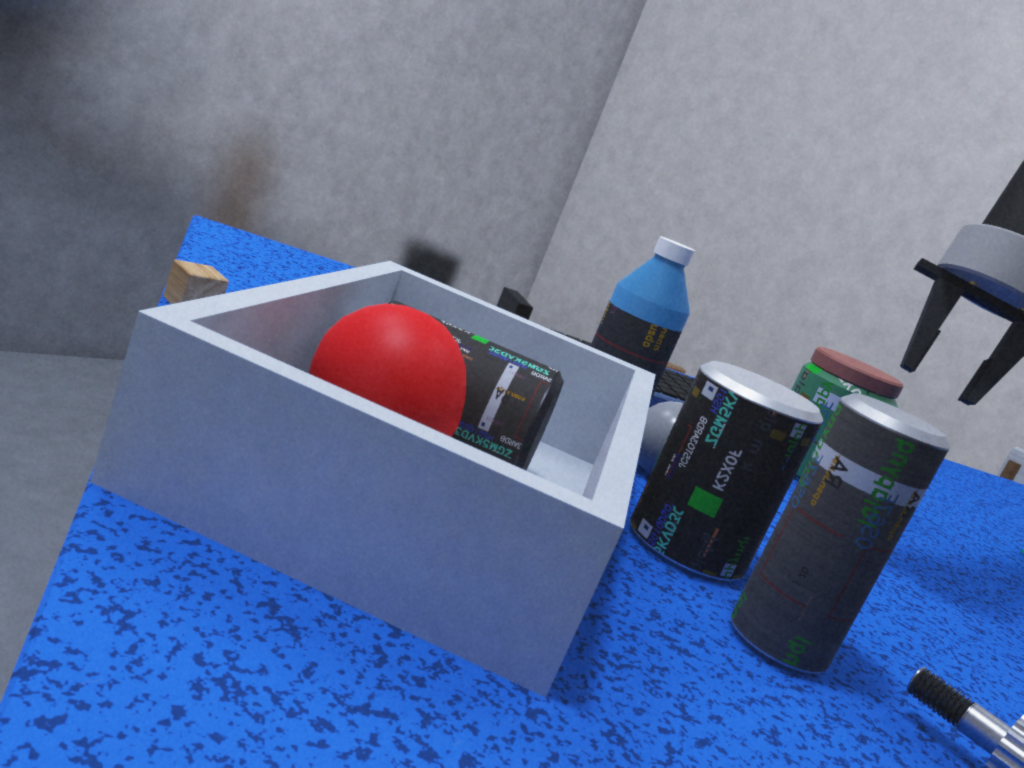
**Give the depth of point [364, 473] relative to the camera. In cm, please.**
34.1 cm

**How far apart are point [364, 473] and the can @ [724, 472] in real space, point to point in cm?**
22.9 cm

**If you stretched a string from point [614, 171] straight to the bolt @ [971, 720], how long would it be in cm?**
343.6 cm

